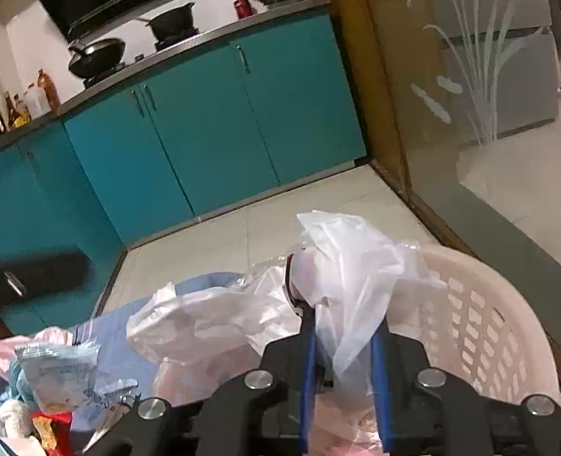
**Question:** Estimate the distance that separates the surface at x=169, y=26 and the thin plastic bag near x=356, y=273. Round it.
**Answer:** 1.7 metres

**Question:** Is the thin plastic bag near x=356, y=273 nearer to the point the photo was taken from than the surface at x=169, y=26? True or false?
**Answer:** True

**Question:** What's the camera's distance to the surface at x=279, y=131? Round it.
**Answer:** 1.5 metres

**Question:** Looking at this photo, what's the depth of the surface at x=253, y=194? Round it.
**Answer:** 1.6 metres

**Question:** i need the depth for the surface at x=321, y=183
Round it.
**Answer:** 1.6 metres

**Question:** How far back is the surface at x=425, y=135 relative to the surface at x=500, y=64, as seen by the camera? Round it.
**Answer:** 0.4 metres

**Question:** how far between the surface at x=425, y=135 and the surface at x=253, y=194
Round it.
**Answer:** 0.9 metres

